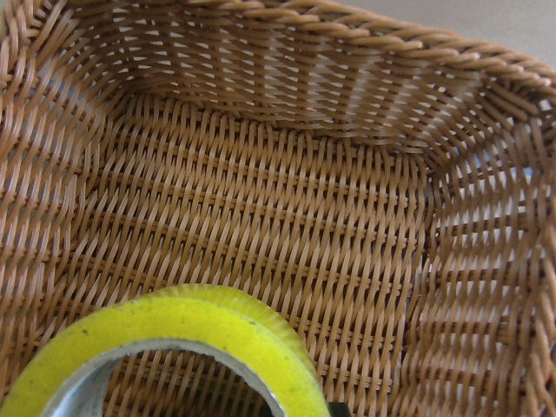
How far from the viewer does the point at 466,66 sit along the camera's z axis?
16.7 cm

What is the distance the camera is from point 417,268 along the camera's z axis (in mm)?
204

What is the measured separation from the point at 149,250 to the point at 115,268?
0.060ft

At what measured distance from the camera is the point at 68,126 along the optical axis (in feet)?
0.623

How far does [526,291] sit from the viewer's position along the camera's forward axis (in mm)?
157

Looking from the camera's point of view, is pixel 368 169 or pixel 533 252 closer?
pixel 533 252

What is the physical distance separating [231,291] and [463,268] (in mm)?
107

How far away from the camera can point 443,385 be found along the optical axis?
17.2 cm

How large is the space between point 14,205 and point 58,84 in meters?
0.057

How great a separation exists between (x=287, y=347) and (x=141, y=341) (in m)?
0.047

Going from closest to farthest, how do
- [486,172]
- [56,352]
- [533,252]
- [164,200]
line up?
[56,352] → [533,252] → [486,172] → [164,200]

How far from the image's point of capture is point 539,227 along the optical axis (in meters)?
0.159

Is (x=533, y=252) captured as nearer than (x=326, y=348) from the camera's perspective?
Yes

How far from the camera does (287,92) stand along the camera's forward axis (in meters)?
0.199

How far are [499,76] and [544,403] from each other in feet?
0.413

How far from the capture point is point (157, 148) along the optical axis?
215 mm

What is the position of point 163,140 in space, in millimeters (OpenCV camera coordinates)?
(-61, -38, 215)

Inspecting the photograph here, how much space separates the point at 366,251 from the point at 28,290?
0.162m

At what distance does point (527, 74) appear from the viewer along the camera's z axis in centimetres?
16.2

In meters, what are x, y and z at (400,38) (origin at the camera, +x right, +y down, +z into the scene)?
(0.051, -0.072, 0.168)

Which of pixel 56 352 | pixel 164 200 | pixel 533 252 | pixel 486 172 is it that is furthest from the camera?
pixel 164 200

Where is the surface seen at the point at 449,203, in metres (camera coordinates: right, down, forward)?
(0.086, -0.004, 0.203)

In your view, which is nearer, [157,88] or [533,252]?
[533,252]
